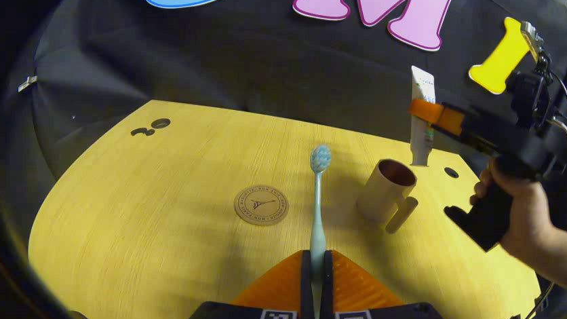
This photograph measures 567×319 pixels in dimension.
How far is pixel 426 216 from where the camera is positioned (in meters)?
0.362

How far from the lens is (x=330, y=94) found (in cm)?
52.8

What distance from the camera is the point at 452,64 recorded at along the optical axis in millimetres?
387

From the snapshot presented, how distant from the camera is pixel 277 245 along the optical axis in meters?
0.287

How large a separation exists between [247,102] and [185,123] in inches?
7.14

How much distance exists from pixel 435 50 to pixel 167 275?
2.379ft

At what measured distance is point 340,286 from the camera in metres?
0.090

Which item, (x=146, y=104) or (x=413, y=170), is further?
(x=146, y=104)

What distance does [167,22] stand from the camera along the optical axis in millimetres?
370

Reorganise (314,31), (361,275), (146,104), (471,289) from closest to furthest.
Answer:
(361,275) → (471,289) → (314,31) → (146,104)

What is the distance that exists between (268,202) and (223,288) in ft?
0.576

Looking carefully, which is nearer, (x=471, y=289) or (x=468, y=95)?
(x=471, y=289)

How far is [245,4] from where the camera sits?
35.0 cm

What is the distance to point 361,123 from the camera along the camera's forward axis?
58.5 centimetres

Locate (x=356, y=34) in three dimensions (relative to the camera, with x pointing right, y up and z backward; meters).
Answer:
(0.149, 0.320, -0.390)

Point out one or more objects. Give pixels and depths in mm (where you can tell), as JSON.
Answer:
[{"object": "toothpaste", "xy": [421, 127]}, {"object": "toothbrush", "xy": [317, 201]}, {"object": "cup", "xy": [386, 191], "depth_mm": 301}, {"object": "desktop", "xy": [157, 215], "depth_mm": 293}, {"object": "coaster", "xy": [261, 205], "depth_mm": 349}]

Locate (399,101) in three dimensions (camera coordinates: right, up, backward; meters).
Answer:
(0.308, 0.181, -0.506)

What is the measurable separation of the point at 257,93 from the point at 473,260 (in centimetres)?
66.9
